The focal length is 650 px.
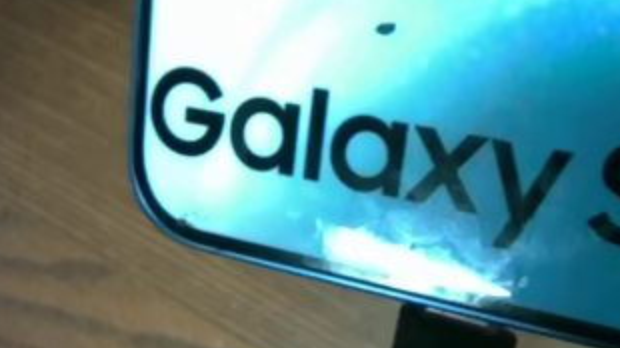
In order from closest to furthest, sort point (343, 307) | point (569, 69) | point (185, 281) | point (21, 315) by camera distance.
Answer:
point (569, 69) < point (343, 307) < point (185, 281) < point (21, 315)

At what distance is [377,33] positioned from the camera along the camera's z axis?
58 mm

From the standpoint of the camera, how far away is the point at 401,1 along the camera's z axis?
57mm

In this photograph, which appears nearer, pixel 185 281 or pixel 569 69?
pixel 569 69

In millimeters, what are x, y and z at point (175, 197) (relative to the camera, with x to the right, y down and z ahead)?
(-13, 2, 68)

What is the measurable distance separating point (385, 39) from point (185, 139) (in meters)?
0.022

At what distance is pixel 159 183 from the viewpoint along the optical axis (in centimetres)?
6.8

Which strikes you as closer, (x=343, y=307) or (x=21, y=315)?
(x=343, y=307)

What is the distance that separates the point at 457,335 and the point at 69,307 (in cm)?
21.4

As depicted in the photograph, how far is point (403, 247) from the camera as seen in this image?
0.195 ft

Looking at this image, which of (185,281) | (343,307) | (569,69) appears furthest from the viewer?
(185,281)

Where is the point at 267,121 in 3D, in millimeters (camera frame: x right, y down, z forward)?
(-4, -5, 63)

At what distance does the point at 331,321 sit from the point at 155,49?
0.528 ft

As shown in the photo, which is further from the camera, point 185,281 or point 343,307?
point 185,281

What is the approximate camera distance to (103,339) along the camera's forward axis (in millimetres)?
243

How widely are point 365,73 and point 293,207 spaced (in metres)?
0.015

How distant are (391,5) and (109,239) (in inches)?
8.28

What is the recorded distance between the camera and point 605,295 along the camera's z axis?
5.2 cm

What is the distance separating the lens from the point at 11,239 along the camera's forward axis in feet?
0.864

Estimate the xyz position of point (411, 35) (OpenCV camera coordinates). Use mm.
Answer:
(9, -12, 56)

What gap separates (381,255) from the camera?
0.060 m

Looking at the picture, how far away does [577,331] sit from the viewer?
5.4cm
